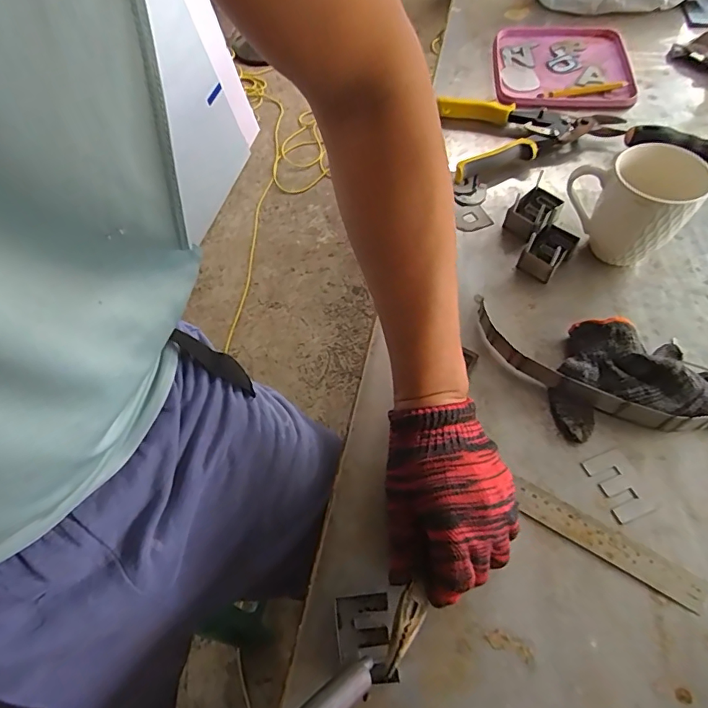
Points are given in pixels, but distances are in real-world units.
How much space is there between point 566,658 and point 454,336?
0.242m

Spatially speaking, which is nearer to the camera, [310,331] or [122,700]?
[122,700]

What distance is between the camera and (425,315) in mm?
361

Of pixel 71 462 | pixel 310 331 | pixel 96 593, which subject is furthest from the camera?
pixel 310 331

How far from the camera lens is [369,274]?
37.4 cm

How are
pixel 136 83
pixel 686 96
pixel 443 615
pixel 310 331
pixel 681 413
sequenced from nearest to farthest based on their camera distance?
pixel 136 83
pixel 443 615
pixel 681 413
pixel 686 96
pixel 310 331

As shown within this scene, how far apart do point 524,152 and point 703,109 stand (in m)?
0.304

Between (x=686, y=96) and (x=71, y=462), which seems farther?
(x=686, y=96)

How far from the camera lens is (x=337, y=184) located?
35.4cm

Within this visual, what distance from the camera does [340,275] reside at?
1.494 metres

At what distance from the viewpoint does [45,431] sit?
0.255 m

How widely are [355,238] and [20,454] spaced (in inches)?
10.04

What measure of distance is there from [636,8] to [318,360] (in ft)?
3.196

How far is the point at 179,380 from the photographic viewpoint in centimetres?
39.4

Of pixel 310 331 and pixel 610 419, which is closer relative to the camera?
pixel 610 419

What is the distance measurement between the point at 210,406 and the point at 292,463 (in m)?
0.090

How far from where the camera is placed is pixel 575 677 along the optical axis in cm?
35.8

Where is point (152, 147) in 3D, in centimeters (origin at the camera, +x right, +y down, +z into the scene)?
(-8.9, -9.2, 20.5)

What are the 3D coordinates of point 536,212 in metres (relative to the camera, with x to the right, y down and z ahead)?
(0.201, -0.158, 0.541)

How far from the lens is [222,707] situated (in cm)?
96.5

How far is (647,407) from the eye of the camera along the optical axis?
430 mm

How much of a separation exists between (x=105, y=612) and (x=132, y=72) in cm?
34.4

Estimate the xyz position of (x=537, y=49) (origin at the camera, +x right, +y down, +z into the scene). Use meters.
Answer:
(0.280, -0.469, 0.737)
